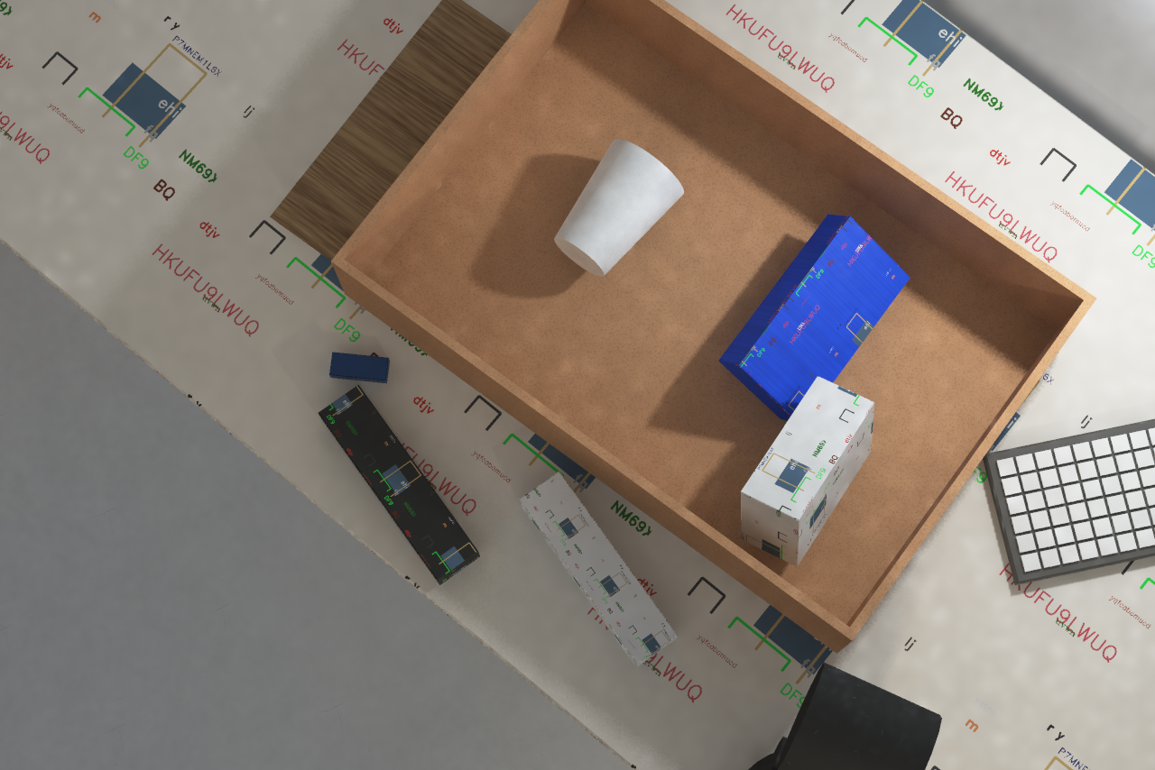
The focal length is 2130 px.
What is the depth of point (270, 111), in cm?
217.4
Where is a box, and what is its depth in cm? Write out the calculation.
Pixel: (399, 484)
Edges: (337, 398), (460, 570)
Apparent span = sqrt((460 - 337)**2 + (570 - 398)**2) = 211 px
Actual span ~ 20.6 cm
Distance = focal length * actual span / apparent span = 2130 * 20.6 / 211 = 208.0 cm
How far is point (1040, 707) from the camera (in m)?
2.039
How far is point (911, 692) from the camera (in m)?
2.042
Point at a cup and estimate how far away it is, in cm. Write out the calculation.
Pixel: (617, 207)
Edges: (576, 262), (655, 158)
Apparent span = sqrt((655 - 576)**2 + (262 - 158)**2) = 131 px
Actual span ~ 12.7 cm
Distance = focal length * actual span / apparent span = 2130 * 12.7 / 131 = 206.5 cm
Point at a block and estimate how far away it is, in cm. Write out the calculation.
Pixel: (359, 367)
Edges: (330, 364), (388, 370)
Apparent span = sqrt((388 - 330)**2 + (370 - 364)**2) = 58 px
Actual span ~ 5.8 cm
Distance = focal length * actual span / apparent span = 2130 * 5.8 / 58 = 213.0 cm
